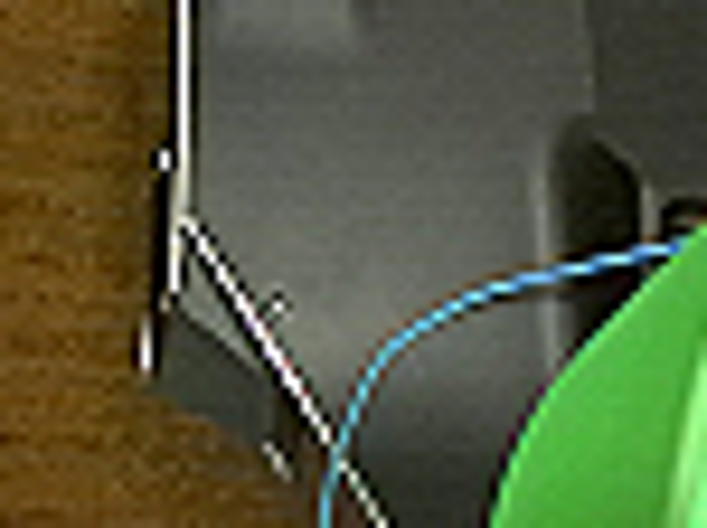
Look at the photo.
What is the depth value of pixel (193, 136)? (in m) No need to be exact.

about 0.43 metres

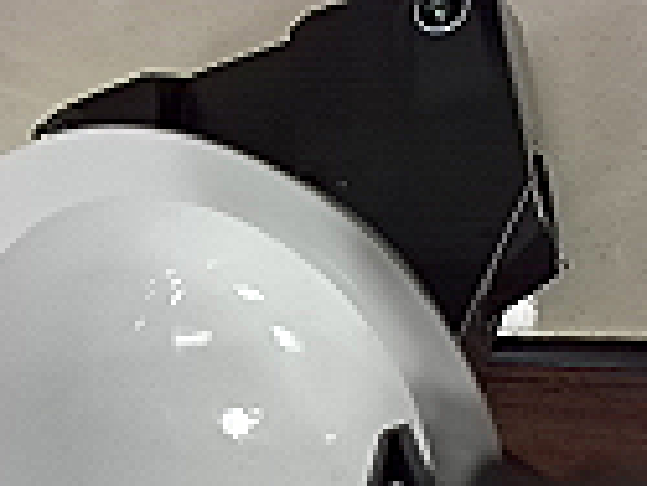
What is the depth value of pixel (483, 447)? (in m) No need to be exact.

about 0.13 metres

